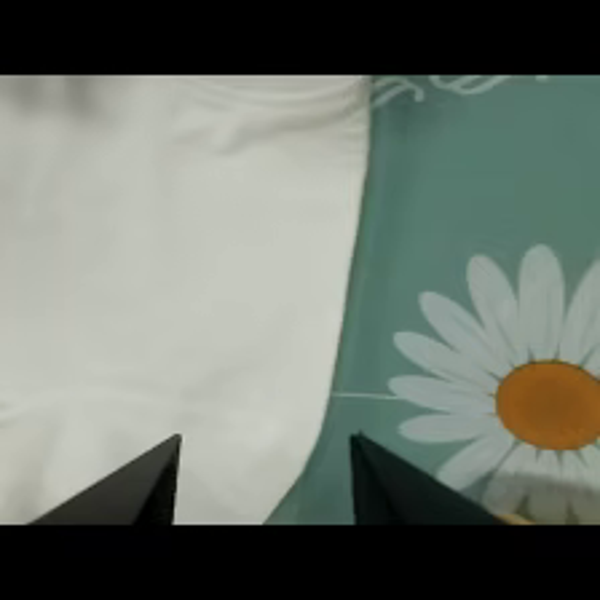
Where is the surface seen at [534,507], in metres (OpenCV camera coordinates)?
(0.107, 0.068, 0.241)

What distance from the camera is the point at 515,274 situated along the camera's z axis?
20.5 centimetres

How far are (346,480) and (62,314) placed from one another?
0.546 ft

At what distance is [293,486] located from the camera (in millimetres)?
305

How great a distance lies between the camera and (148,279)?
28.3 centimetres

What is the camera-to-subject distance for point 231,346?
27.7 centimetres

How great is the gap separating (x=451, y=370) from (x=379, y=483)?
8.3 centimetres

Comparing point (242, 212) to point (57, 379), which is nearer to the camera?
point (242, 212)

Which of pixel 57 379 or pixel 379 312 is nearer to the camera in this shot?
pixel 379 312

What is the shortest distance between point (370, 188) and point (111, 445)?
22.1cm

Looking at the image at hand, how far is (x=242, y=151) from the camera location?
23.0 centimetres

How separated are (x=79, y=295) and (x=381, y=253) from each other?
159 millimetres

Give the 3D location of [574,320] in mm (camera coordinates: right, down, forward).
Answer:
(103, -5, 202)

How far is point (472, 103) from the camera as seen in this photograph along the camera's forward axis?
0.617 ft

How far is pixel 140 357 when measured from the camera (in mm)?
308

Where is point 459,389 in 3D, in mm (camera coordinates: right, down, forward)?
(75, 21, 233)

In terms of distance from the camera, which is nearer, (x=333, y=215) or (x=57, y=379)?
(x=333, y=215)

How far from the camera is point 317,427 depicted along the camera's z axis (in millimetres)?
277

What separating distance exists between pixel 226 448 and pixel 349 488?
6.5cm

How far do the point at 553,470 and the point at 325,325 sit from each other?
10.1cm

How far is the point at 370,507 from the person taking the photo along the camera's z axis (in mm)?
174
